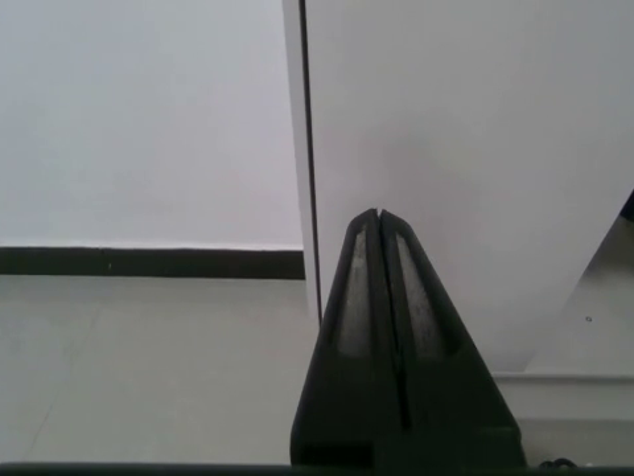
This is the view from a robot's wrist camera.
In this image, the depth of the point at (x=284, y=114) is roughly 634 mm.
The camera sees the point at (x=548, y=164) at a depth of 320 mm.
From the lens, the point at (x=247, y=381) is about 739 mm away.
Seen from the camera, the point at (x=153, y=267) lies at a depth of 875 mm.
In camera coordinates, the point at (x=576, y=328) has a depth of 606 mm.
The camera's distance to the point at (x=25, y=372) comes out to 773 mm.
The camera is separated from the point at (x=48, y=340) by 812 mm.
